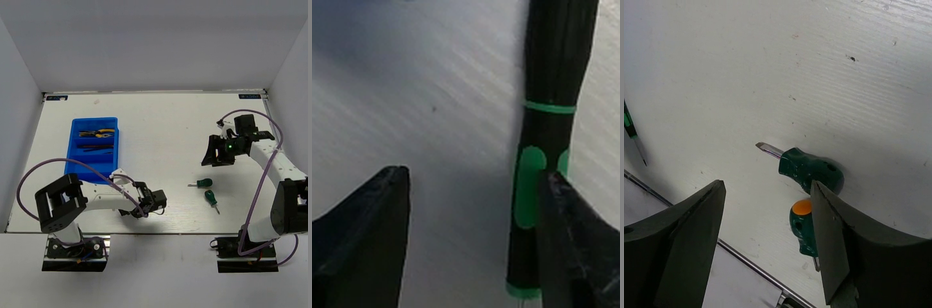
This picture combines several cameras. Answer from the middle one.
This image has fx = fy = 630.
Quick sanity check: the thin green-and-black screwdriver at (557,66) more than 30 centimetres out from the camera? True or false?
false
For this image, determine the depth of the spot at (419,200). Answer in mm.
169 millimetres
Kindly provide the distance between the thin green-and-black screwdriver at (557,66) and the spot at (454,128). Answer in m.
0.032 metres
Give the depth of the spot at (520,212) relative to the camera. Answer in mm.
159 millimetres
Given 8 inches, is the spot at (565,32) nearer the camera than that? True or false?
true
